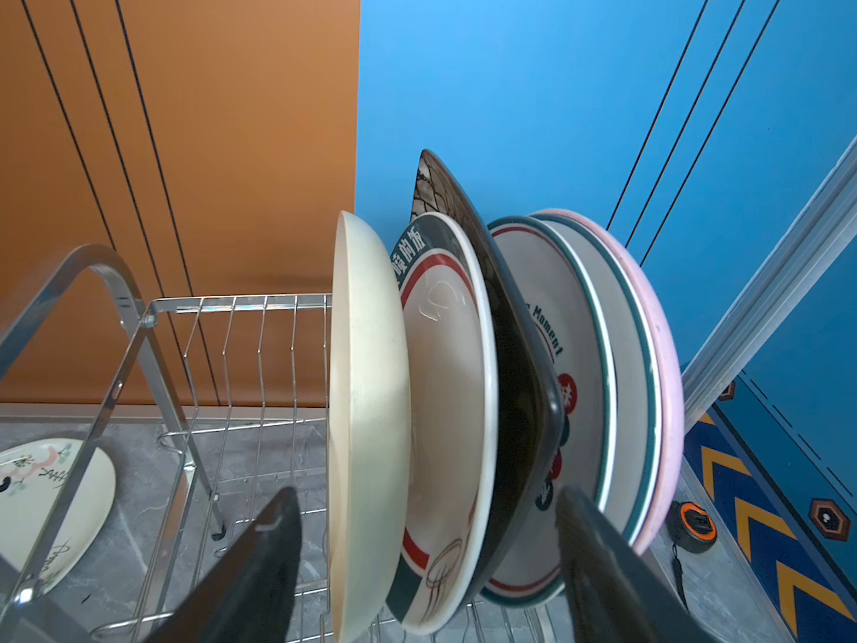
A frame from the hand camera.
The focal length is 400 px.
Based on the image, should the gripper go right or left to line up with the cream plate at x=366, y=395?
left
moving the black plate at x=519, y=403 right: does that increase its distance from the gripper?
yes
